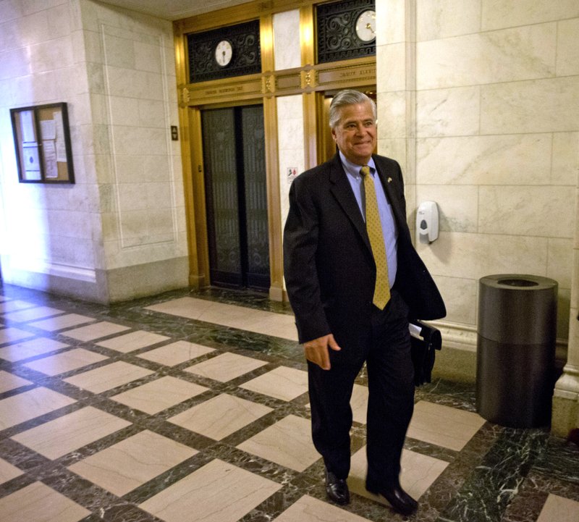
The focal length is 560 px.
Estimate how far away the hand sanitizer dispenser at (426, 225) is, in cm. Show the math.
Edges: (428, 200), (428, 243)
True size ≈ 27.6 cm
Size in pixels = 243 - 200 = 43 px
Distance = focal length · true size / size in pixels = 560 · 27.6 / 43 = 359.4 cm
